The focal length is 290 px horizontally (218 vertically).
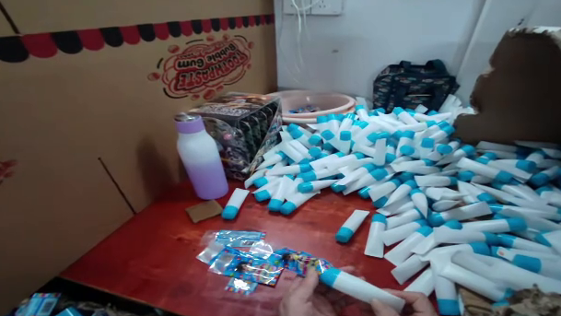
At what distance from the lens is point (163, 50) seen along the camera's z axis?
57.5 centimetres

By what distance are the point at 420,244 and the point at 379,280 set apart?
105mm

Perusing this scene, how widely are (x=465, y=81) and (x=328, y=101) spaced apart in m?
0.428

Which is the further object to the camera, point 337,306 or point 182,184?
point 182,184

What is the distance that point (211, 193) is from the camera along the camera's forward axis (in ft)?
2.120

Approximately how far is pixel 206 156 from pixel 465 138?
62.9 cm

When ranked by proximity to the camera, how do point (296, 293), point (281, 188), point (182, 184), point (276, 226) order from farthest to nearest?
point (182, 184), point (281, 188), point (276, 226), point (296, 293)

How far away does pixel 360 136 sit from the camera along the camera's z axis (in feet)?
2.339

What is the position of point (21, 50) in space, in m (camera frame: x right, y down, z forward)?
(-0.301, -0.166, 0.381)

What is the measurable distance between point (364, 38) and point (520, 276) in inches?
34.42

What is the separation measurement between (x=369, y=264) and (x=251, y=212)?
265 mm

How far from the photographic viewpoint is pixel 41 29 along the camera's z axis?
390 mm

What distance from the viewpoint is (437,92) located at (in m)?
0.766

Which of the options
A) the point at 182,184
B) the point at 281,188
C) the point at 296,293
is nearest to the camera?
the point at 296,293

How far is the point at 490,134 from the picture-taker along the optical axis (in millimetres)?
654

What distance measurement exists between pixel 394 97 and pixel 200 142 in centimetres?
57.0

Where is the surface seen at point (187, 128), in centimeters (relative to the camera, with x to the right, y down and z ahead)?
(-16.3, -7.0, 54.2)

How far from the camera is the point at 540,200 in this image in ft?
1.656

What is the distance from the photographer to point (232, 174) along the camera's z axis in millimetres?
707

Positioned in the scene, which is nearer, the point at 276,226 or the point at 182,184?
the point at 276,226

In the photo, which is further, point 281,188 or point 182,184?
point 182,184

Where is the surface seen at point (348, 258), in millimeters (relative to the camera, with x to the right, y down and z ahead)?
(116, 227, 483)

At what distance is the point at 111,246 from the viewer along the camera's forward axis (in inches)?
21.99
